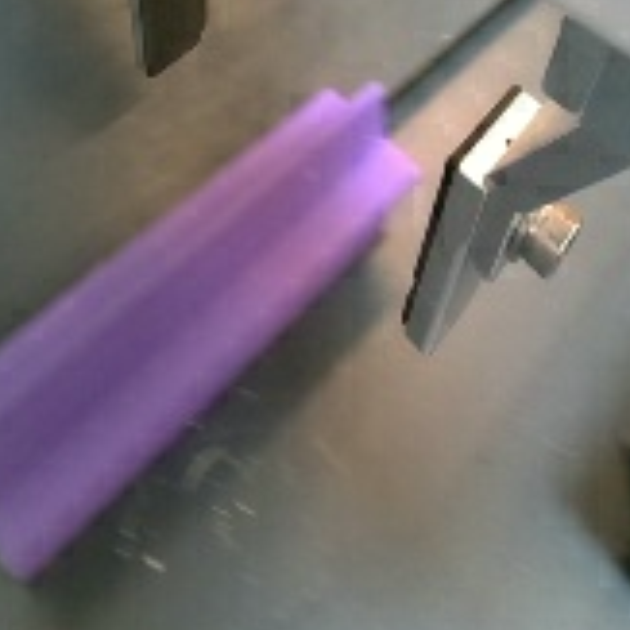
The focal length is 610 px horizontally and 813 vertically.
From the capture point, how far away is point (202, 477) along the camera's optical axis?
6.99 inches

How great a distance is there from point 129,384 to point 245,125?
86 millimetres

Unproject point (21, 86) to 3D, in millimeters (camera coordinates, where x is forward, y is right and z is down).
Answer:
(166, -86, -50)

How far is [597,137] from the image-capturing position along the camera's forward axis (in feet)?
0.310

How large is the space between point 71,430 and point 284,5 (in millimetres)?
137

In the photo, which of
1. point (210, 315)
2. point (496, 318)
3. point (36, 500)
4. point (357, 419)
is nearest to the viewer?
point (36, 500)

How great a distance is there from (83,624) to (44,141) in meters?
0.103

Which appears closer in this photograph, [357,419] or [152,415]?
[152,415]

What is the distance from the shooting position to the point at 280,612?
0.538ft

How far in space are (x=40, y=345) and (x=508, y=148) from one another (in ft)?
0.380

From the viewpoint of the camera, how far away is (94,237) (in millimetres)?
180

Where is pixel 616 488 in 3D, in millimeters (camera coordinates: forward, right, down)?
(192, 89, 39)

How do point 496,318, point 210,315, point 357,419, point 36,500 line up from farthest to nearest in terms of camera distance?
point 496,318 → point 357,419 → point 210,315 → point 36,500

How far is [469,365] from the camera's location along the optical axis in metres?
0.206

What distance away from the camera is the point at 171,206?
195 millimetres

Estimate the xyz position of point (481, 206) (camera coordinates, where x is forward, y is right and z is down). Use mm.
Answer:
(110, 29, -14)

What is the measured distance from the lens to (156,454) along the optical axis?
0.587 feet

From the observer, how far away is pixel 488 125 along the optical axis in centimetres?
11.3

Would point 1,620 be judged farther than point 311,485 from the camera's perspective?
No

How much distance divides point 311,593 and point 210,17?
14.1cm

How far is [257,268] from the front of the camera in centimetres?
17.9

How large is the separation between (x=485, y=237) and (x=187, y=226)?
0.090 metres

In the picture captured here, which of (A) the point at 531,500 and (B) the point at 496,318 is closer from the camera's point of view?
(A) the point at 531,500
